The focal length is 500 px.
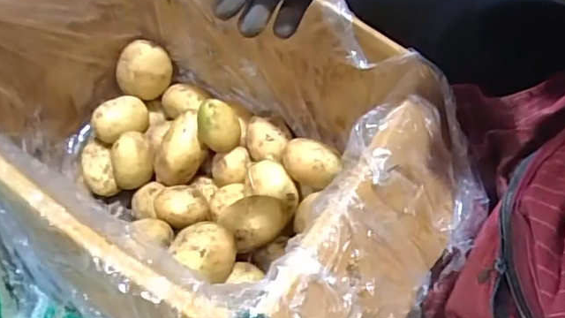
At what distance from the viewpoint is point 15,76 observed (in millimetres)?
646

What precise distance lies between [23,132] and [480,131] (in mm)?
585

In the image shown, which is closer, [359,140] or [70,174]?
[359,140]

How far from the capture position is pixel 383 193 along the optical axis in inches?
16.43

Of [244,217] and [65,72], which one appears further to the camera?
[65,72]

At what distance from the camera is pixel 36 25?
63.9 cm

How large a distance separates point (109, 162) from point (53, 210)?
14.56 inches

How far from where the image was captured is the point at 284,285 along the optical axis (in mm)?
360

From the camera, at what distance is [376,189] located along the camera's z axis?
1.350 ft

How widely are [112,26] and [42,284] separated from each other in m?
0.43

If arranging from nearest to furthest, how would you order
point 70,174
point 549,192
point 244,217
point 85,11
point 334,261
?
point 549,192, point 334,261, point 244,217, point 85,11, point 70,174

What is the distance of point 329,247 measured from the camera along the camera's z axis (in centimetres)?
37.9

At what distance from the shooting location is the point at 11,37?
614mm

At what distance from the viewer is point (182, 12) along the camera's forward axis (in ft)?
2.21

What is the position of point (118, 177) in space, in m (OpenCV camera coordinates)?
(-0.232, 0.026, 0.731)

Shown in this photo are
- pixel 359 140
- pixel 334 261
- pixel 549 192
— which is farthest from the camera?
pixel 359 140

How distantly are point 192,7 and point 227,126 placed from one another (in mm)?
162

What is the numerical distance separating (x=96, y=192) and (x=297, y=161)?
322 mm

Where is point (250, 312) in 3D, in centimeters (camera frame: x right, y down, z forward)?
(-2.2, 10.7, 35.4)

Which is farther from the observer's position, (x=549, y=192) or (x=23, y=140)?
(x=23, y=140)

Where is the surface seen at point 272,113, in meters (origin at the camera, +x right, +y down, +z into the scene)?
(-0.014, -0.066, 0.731)

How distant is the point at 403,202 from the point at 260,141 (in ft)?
1.00

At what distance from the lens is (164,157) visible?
718 mm
